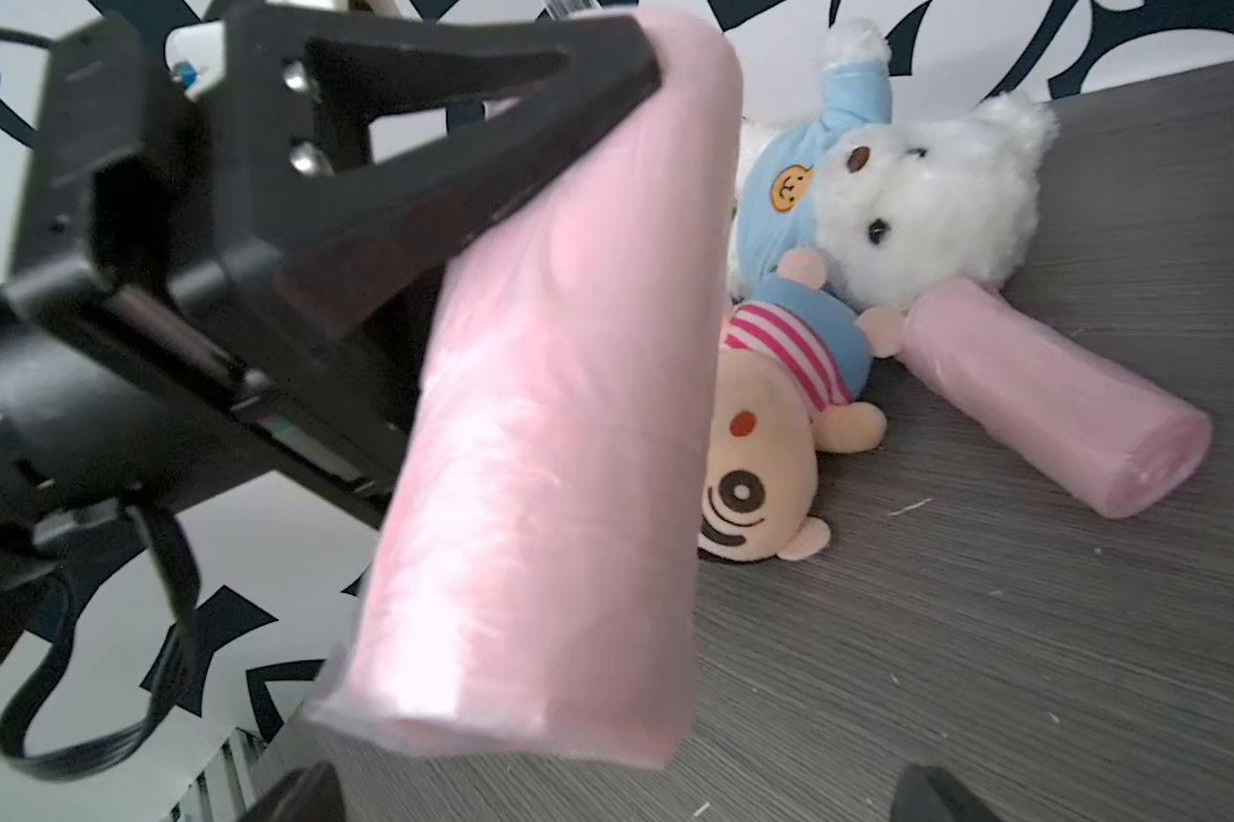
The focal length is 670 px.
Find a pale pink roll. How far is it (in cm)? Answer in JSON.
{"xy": [534, 574], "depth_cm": 9.6}
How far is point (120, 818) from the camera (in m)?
0.595
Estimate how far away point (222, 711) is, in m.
0.630
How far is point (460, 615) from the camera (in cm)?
9.3
